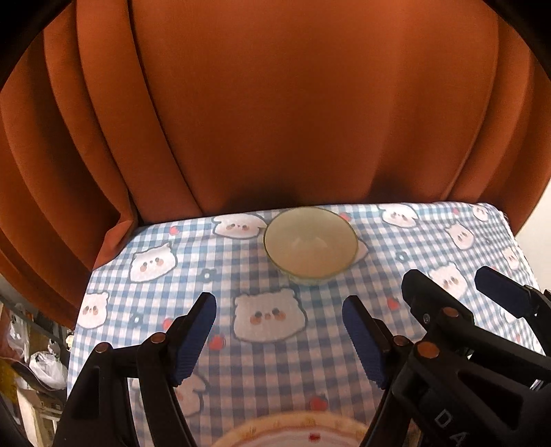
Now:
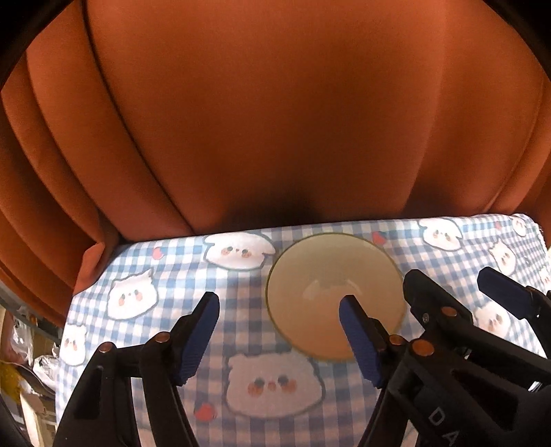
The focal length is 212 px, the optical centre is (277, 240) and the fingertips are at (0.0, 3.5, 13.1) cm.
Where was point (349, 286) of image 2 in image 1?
[319, 241]
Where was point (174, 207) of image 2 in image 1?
[190, 192]
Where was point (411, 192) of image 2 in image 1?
[372, 180]
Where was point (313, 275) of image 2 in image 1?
[295, 235]
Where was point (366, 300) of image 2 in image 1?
[331, 253]
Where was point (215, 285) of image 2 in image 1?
[222, 250]
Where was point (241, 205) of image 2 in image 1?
[242, 190]
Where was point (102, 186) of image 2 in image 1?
[137, 175]
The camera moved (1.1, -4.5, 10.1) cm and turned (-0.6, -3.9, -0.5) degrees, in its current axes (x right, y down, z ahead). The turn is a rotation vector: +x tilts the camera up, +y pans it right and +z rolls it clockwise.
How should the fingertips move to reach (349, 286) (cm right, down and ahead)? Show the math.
Same point in image 1: (319, 241)
Lens distortion: small
With the camera's turn undone = (319, 241) rotated by (0.6, 3.9, 0.5) degrees = (334, 239)
Parallax in y = 239 − 286 = -47 px
Pixels from centre = 239 − 240 = -1 px
Depth = (focal length × move down − pixels from centre × move ahead) / parallax = (212 × (-4.5) − (-1) × 10.1) / (-47) = (-954 − (-10.1)) / (-47) = -943.9 / (-47) = 20.1 cm
Right of the camera ≈ 7.2 cm
Down from the camera ≈ 4.6 cm
From the fingertips = (right, down, depth) − fingertips = (7.2, 4.6, 20.1) − (0.0, 3.5, 13.1) = (7.2, 1.1, 7.0) cm
Would the fingertips close on that exact spot? no
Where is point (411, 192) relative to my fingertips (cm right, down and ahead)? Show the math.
Same point in image 1: (372, 180)
Lens distortion: too large to triangulate
Estimated depth ≈ 26.1 cm
Right of the camera ≈ 19.6 cm
Down from the camera ≈ -7.1 cm
From the fingertips = (right, down, depth) − fingertips = (19.6, -7.1, 26.1) − (0.0, 3.5, 13.1) = (19.6, -10.6, 13.0) cm
Would the fingertips close on that exact spot? no
